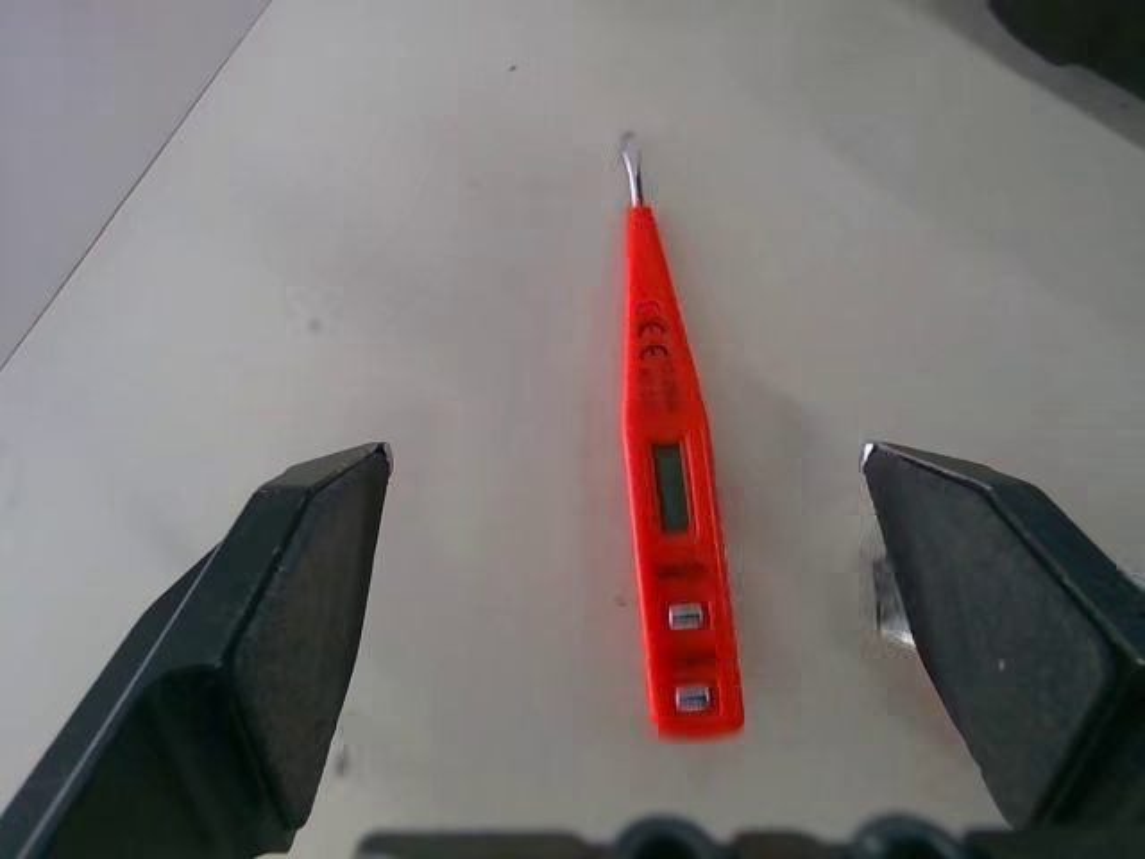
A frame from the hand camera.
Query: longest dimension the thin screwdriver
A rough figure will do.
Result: 4 in
